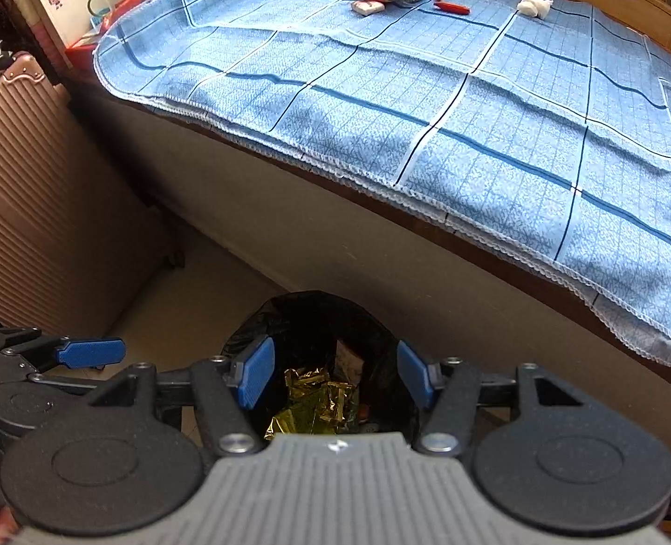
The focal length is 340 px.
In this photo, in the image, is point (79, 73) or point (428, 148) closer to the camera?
point (428, 148)

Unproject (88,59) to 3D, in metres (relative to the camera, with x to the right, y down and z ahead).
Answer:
(-0.406, -0.341, 0.376)

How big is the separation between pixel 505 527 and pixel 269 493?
0.036 meters

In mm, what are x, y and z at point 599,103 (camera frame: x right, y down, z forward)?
(242, -152, 219)

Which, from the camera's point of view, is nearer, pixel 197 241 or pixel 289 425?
pixel 289 425

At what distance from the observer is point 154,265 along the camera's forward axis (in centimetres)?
89.5

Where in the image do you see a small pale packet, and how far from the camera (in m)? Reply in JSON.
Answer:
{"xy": [366, 7], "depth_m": 0.306}

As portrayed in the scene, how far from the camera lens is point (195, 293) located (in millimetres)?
923

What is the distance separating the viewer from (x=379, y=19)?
0.994 feet

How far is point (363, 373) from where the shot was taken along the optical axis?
0.507 metres

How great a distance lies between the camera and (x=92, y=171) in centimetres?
59.1

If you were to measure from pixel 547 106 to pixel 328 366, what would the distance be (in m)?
0.485

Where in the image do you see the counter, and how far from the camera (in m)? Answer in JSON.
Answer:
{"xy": [343, 238], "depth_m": 0.403}

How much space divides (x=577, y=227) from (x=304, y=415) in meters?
0.464

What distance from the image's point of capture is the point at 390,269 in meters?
0.393

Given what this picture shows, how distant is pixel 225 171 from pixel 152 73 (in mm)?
177

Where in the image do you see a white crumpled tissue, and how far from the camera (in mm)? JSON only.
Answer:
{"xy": [534, 7], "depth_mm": 289}

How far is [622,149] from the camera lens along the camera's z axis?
187 mm

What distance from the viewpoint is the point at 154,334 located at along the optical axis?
88.4 centimetres

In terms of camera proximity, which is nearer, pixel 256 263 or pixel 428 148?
pixel 428 148
